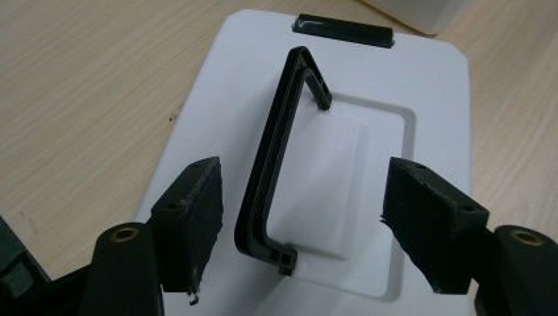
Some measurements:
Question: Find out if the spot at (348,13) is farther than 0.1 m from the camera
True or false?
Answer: True

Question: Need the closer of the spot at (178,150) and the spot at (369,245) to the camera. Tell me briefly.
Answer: Going with the spot at (369,245).

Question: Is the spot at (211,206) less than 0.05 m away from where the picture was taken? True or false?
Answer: False

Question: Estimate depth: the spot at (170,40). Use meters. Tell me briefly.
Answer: Looks like 0.238 m.

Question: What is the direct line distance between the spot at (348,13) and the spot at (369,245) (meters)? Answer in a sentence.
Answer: It comes to 0.192 m.

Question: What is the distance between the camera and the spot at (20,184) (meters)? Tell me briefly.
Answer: 0.195 m.

